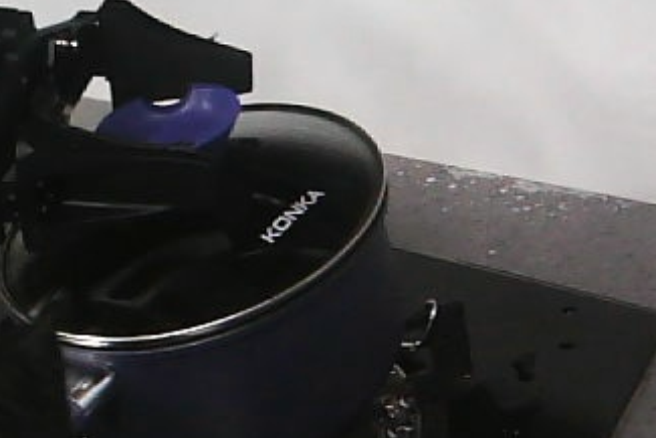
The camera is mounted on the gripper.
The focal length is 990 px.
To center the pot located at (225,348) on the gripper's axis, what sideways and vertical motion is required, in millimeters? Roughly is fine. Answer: 82 mm left and 144 mm down
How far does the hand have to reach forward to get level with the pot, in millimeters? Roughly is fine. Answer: about 227 mm
